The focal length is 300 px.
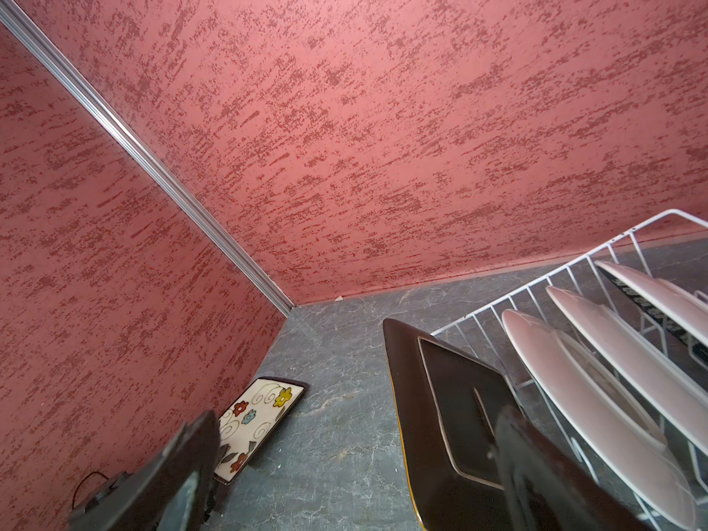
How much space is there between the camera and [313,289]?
35.74 inches

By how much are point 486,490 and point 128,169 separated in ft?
2.991

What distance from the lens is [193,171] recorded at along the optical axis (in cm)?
74.5

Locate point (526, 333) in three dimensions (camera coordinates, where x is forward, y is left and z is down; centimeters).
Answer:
(28.4, -16.3, 6.0)

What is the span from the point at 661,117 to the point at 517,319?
1.050ft

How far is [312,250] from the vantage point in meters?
0.785

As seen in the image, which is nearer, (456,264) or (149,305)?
(456,264)

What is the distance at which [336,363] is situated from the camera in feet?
2.215

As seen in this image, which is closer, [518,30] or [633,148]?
[518,30]

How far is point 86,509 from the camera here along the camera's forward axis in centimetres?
43.0

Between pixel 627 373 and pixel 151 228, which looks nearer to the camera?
pixel 627 373

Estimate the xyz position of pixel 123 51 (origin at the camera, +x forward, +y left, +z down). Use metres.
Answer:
(0.573, 0.452, -0.394)

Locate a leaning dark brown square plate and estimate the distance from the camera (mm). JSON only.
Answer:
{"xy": [448, 414], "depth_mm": 276}

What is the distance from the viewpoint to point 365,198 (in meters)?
0.606

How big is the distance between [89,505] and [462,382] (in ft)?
1.794

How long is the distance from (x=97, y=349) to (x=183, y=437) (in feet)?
2.457

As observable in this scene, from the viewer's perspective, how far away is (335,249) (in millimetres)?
749

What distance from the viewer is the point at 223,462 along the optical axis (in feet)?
2.095
